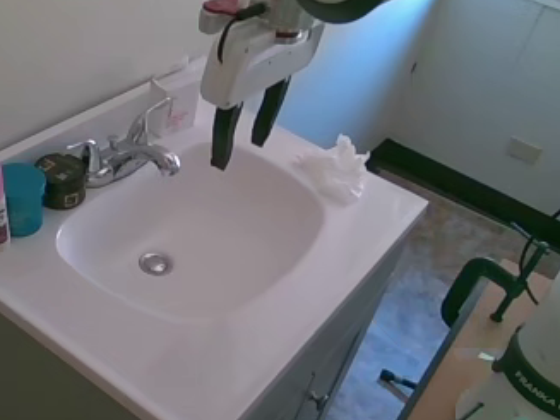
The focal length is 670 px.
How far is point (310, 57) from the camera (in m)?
0.804
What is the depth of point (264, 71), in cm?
72.1
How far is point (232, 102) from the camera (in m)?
0.696
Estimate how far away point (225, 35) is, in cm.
64.6
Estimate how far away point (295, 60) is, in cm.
77.3
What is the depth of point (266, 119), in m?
0.827
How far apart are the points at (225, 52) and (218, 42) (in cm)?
1.4
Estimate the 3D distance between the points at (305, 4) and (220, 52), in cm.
10.8
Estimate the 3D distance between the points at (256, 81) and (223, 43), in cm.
7.9
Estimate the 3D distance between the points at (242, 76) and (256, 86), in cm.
4.2
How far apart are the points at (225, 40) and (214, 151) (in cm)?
15.8
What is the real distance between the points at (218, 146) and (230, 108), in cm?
6.0
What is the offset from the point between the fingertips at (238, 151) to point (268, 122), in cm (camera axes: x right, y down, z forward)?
3.6, -3.7, 0.4
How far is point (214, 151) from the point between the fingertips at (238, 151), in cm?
5.2
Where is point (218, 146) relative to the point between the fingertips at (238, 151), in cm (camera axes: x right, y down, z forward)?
-2.8, 0.3, -5.0
